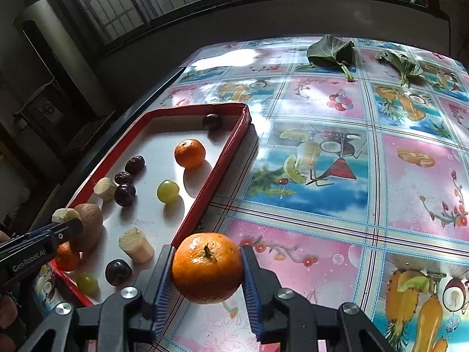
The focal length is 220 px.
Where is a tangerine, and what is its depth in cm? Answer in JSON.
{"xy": [207, 267], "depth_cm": 9.8}
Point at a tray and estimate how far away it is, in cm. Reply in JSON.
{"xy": [208, 189], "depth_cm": 21.1}
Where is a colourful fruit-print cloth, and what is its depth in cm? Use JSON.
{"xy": [371, 182], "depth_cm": 17.2}
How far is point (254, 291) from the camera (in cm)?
8.2
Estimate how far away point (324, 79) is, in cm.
30.0
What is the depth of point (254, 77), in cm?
38.1
